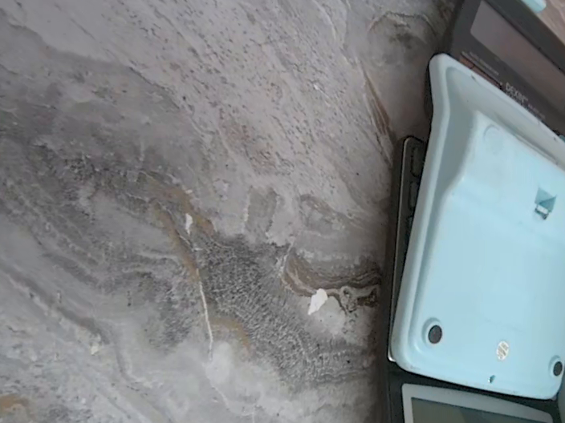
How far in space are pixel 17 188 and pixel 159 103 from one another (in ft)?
0.180

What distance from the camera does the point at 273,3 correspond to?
0.854ft

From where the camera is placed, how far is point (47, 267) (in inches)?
7.97

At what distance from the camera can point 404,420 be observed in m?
0.216

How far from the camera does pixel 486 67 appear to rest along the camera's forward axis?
283mm

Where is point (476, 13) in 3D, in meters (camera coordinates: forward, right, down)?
(0.279, 0.101, -0.096)

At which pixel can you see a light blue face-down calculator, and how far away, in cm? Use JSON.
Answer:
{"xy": [494, 255], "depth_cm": 23.1}

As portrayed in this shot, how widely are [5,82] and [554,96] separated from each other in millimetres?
264

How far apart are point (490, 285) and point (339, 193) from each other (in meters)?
0.081

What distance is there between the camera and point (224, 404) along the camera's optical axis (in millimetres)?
216

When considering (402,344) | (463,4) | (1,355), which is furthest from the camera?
(463,4)

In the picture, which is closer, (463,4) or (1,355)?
(1,355)

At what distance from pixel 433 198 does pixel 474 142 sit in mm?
28

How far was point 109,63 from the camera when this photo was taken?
0.737ft

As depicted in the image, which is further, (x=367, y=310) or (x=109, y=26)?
(x=367, y=310)

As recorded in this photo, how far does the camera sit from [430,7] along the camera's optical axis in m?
0.309

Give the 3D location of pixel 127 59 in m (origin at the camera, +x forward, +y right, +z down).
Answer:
(0.228, -0.051, -0.049)

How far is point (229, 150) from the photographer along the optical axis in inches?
9.33
